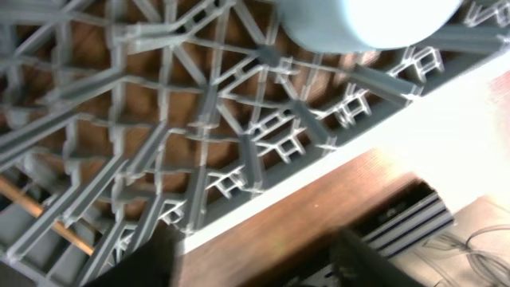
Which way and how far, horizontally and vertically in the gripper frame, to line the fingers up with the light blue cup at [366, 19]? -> Right by 5 cm / up by 7 cm.
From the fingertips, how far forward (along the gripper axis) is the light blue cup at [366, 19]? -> About 5 cm.
